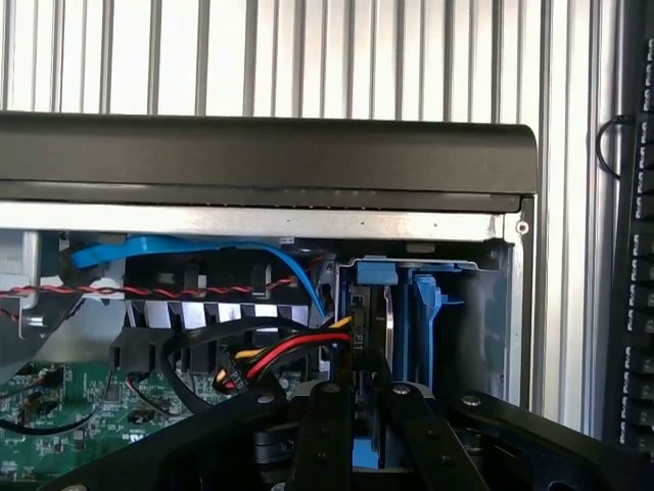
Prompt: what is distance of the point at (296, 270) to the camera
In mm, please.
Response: 209mm

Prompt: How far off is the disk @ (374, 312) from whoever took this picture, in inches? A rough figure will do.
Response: 7in

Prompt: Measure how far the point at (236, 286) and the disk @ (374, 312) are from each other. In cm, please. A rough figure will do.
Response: 8cm

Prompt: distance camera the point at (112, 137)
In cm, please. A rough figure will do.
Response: 15cm

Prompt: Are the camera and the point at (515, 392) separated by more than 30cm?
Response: nope

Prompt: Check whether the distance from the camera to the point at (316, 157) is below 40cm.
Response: yep

